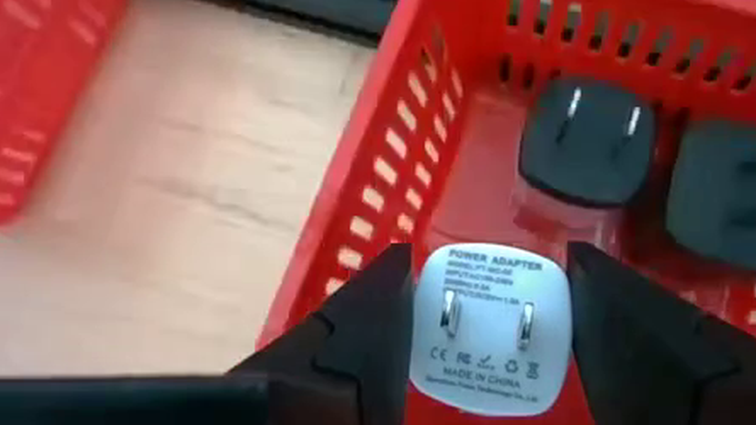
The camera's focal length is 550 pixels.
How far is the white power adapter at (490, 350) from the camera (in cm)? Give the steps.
Physical size: about 2.8 cm
Edge pixels: (486, 416), (497, 246)
Size in the image = sqrt((497 - 486)^2 + (416 - 246)^2) = 170 px
Distance = focal length * physical size / size in the image = 550 * 2.8 / 170 = 9.1 cm
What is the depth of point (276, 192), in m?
0.17
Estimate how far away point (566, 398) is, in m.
0.14
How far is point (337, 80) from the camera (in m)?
0.17
